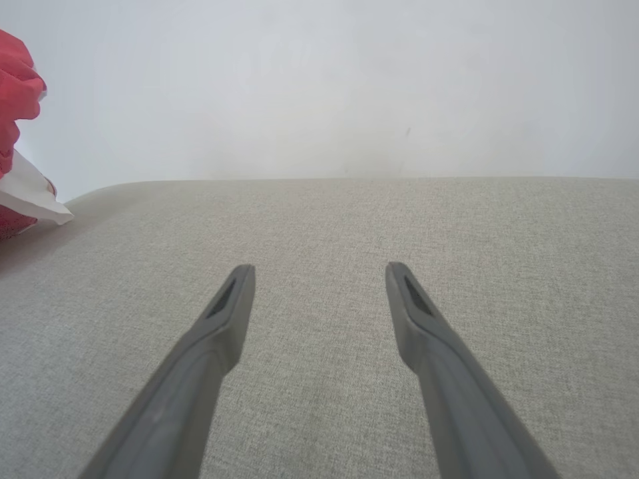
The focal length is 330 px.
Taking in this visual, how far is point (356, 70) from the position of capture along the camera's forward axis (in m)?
0.529

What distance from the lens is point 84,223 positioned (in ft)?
1.314

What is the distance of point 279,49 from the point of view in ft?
1.834

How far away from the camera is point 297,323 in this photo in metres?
0.195

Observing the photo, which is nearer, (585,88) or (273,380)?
(273,380)

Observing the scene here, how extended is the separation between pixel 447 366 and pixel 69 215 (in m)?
0.453

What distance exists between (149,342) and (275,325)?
0.083 meters

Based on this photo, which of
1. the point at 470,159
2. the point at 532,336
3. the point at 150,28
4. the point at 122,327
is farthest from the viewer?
the point at 150,28

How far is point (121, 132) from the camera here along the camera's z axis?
794mm

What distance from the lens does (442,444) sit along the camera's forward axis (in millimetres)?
63

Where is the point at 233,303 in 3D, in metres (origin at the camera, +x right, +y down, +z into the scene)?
(-0.024, 0.018, 0.091)

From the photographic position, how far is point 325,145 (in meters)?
0.615

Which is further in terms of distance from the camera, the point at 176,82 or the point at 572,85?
the point at 176,82

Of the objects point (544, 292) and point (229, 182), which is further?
point (229, 182)

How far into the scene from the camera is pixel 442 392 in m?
0.067

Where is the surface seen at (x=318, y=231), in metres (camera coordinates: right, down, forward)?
(-0.001, -0.006, 0.279)

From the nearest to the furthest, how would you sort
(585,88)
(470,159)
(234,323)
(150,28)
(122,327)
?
(234,323) < (122,327) < (585,88) < (470,159) < (150,28)

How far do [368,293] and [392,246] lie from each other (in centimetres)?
5.3

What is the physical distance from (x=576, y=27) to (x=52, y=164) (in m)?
1.216

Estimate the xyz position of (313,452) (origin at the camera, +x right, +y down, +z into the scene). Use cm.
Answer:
(-0.3, 9.4, 13.6)

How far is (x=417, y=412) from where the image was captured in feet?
0.458

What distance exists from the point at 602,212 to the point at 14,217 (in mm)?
580

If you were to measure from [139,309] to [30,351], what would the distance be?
8.0cm
